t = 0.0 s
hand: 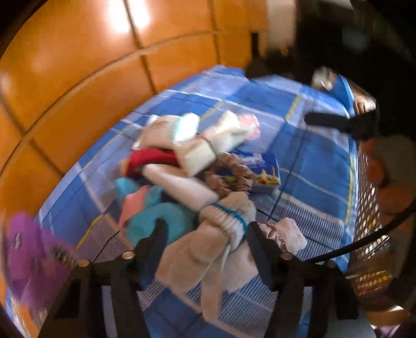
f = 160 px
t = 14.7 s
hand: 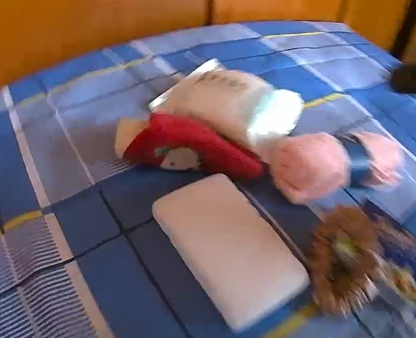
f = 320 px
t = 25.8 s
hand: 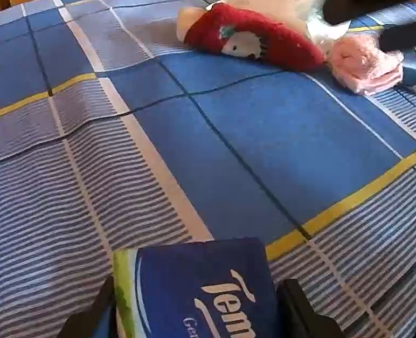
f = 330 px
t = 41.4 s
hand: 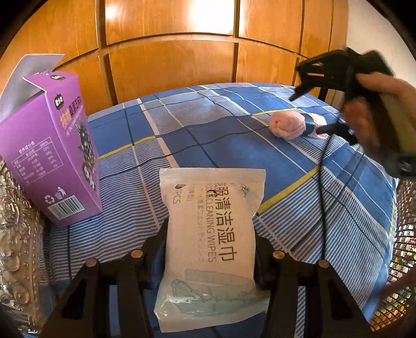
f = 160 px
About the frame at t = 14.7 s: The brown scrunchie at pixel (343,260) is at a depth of 17 centimetres.
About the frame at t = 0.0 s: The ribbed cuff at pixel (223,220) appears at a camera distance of 14 centimetres.
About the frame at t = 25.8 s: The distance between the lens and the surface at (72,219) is 14 centimetres.
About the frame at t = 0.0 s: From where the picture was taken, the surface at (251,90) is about 37 centimetres away.
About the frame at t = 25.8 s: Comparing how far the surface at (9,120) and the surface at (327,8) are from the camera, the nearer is the surface at (327,8).
